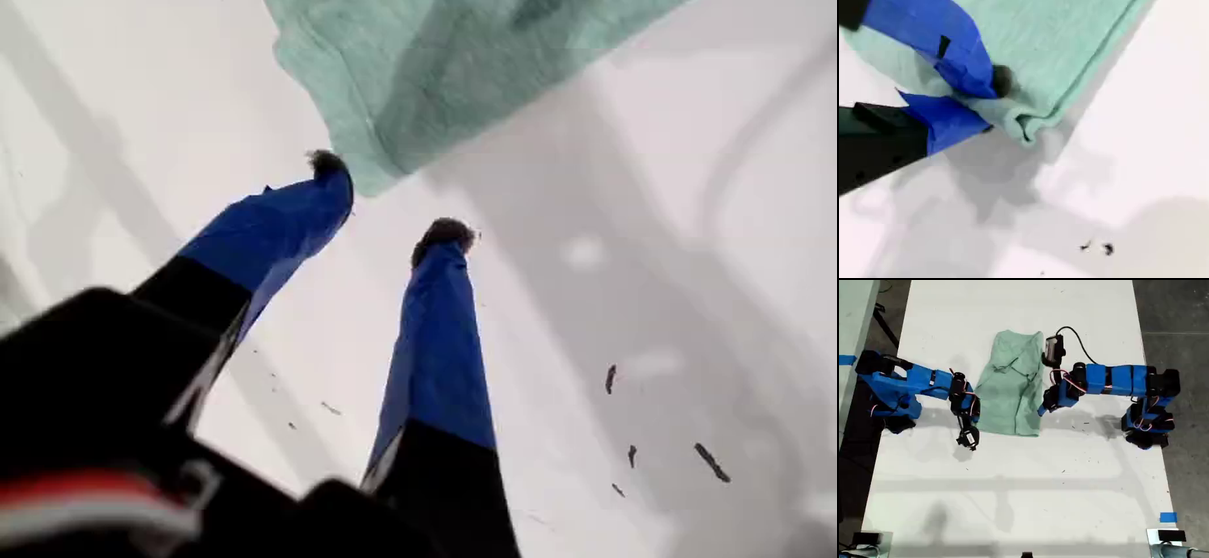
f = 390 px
Q: If I'm looking through this camera, how far away is point <1122, 95> in mm? Digits only.
A: 122
Q: If I'm looking through this camera, how far away is point <887, 78> in mm? Digits only.
A: 177
Q: If I'm looking through this camera, how far away is point <1191, 253> in mm? Digits only.
A: 110
